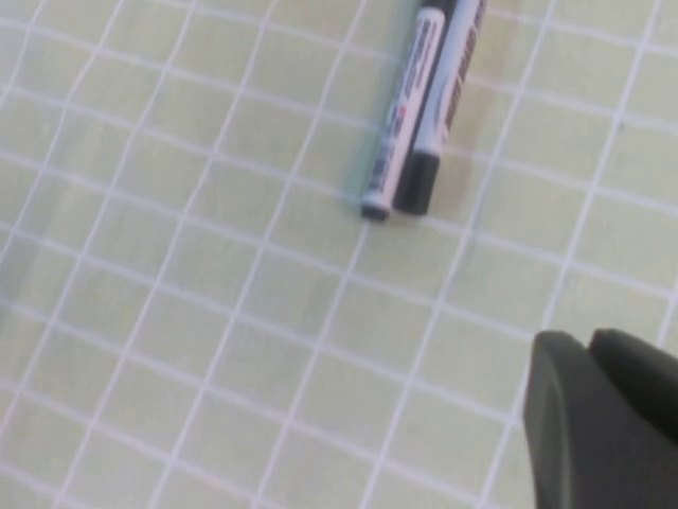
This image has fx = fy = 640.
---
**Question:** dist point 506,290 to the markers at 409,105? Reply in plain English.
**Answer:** Somewhere around 10.4 centimetres.

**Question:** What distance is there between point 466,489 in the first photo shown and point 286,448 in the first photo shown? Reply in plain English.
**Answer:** Somewhere around 8.5 centimetres.

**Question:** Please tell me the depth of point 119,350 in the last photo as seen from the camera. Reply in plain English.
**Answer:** Depth: 33.7 centimetres.

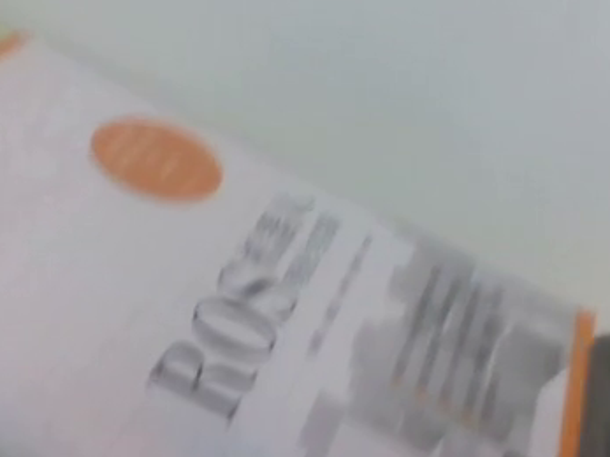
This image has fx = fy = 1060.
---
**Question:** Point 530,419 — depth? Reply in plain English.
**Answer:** 35.7 centimetres or so.

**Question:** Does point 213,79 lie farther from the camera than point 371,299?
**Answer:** Yep

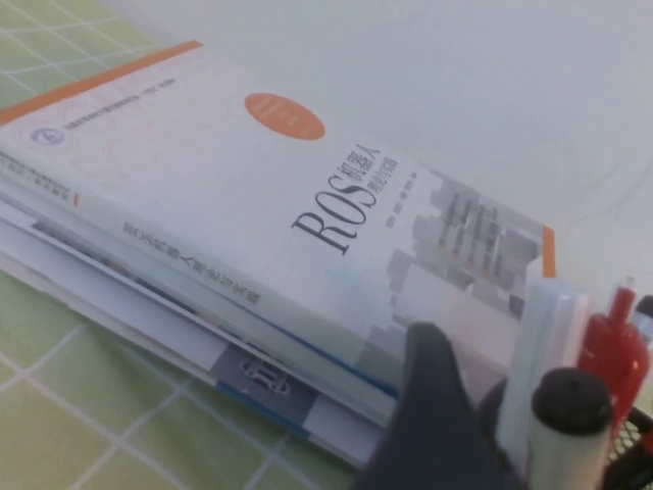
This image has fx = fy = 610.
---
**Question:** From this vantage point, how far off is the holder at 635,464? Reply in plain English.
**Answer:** About 18.7 centimetres from the camera.

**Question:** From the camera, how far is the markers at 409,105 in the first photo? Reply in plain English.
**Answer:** I'd say 32.5 centimetres.

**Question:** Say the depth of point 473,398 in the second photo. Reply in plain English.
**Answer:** About 35.5 centimetres from the camera.

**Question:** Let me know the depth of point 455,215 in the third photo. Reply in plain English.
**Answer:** Looks like 35.3 centimetres.

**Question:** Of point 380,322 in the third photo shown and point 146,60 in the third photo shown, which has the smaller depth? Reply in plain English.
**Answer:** That would be point 380,322 in the third photo shown.

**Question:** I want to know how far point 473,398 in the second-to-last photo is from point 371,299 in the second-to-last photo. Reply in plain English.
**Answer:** It's about 5.1 centimetres.

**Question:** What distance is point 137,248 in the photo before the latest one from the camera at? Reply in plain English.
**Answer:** Maybe 35.6 centimetres.

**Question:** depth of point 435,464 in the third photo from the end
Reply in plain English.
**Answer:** Approximately 29.2 centimetres.

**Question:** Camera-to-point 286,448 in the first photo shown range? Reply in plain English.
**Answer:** About 30.7 centimetres from the camera.

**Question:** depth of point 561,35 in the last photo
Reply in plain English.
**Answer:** 41.9 centimetres.

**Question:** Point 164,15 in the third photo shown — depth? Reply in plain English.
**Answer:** 53.7 centimetres, roughly.

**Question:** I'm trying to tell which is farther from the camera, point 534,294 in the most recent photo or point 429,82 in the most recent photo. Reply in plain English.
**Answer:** Point 429,82 in the most recent photo sits farther back.

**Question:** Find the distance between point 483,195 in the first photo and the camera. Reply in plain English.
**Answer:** Looks like 31.7 centimetres.

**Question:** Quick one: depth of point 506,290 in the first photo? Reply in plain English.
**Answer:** I'd estimate 30.4 centimetres.

